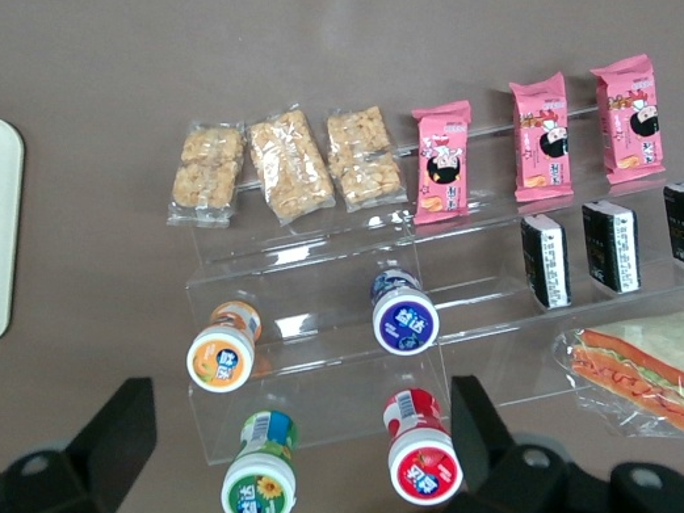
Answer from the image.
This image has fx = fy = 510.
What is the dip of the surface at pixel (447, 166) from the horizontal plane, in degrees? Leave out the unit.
1
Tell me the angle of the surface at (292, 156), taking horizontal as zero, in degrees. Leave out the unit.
20
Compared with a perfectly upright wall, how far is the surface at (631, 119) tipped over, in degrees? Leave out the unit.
87
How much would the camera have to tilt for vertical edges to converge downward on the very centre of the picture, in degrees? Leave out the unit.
14
